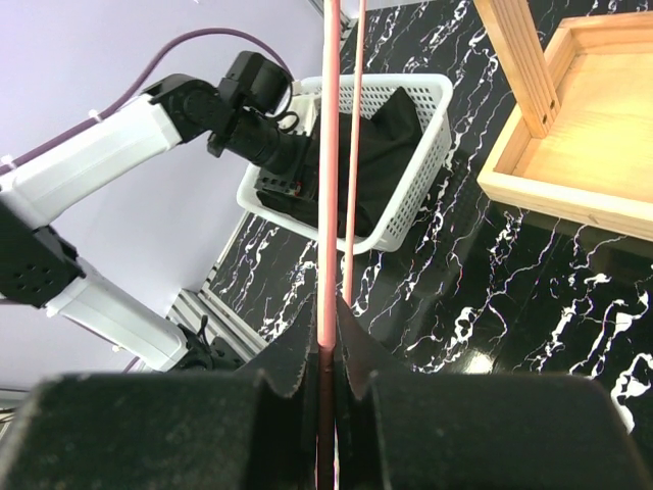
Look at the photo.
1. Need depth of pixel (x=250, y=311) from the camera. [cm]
It's roughly 74.4 centimetres from the lens.
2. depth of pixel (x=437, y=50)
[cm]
Approximately 69.3 centimetres.
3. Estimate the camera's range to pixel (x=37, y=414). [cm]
Roughly 3.2 centimetres from the viewpoint.
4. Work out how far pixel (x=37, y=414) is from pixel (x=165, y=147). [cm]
Roughly 46.5 centimetres.
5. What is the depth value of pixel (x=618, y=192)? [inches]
About 16.8 inches.
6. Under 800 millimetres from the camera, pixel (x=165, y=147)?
yep
